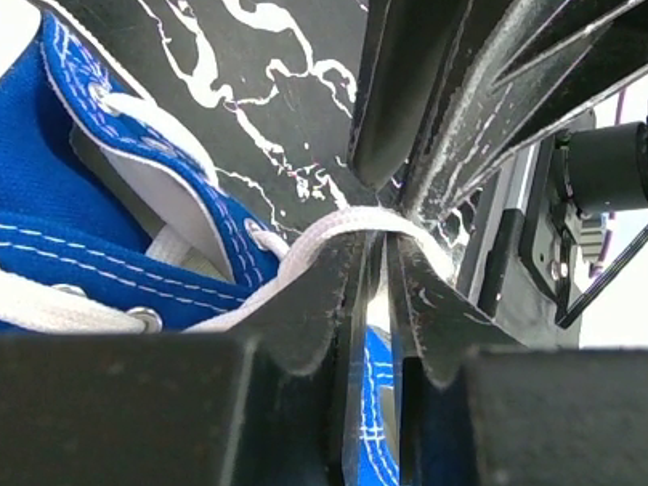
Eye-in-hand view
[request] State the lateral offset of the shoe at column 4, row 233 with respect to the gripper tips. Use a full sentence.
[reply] The horizontal offset in the image from the tool tip to the shoe at column 4, row 233 is 0.070 metres to the left.
